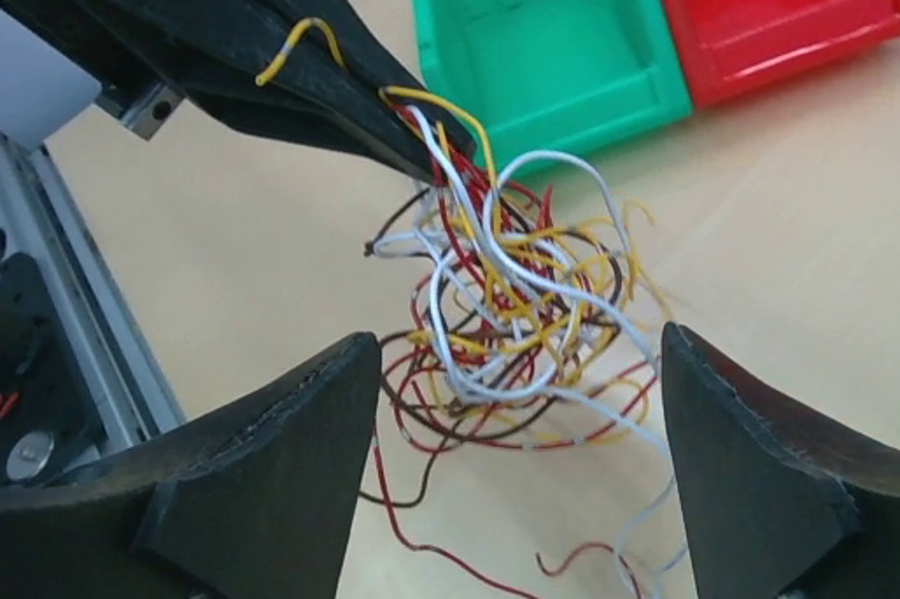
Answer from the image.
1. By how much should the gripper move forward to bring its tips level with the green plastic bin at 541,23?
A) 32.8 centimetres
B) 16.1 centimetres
A) 32.8 centimetres
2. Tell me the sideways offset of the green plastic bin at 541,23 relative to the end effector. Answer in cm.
Right by 0.6 centimetres.
